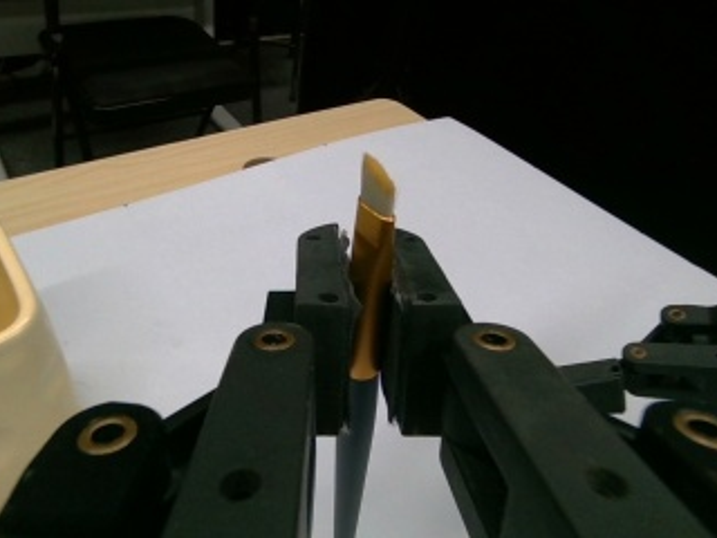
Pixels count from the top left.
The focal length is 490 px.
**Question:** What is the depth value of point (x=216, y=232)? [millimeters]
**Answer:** 368 millimeters.

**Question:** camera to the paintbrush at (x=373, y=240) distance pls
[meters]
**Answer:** 0.093 meters.

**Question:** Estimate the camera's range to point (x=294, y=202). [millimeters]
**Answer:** 411 millimeters.

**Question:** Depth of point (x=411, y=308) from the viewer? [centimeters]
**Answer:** 8.3 centimeters.

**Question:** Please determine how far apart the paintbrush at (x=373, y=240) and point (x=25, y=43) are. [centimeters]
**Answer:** 164.3 centimeters.

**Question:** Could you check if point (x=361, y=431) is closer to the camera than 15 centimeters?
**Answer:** Yes.

